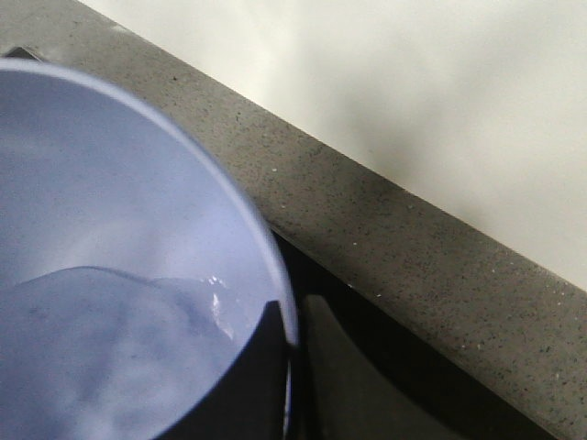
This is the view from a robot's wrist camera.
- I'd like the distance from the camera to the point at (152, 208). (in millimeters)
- Roughly 147 millimeters
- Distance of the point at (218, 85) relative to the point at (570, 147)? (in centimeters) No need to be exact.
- Roughly 36 centimeters
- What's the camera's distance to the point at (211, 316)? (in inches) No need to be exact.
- Roughly 6 inches
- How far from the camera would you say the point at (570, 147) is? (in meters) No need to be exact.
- Roughly 0.25 meters
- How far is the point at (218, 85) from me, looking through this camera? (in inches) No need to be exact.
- Roughly 20 inches
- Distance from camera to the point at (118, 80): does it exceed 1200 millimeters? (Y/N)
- N
